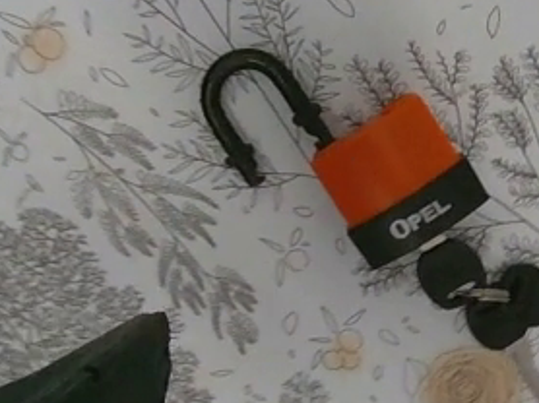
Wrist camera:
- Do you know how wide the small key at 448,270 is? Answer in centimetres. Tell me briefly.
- From the image, the width of the small key at 448,270 is estimated at 2.2 centimetres.
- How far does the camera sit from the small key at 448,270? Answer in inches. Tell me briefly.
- Relative to the camera, the small key at 448,270 sits at a depth of 10.1 inches.
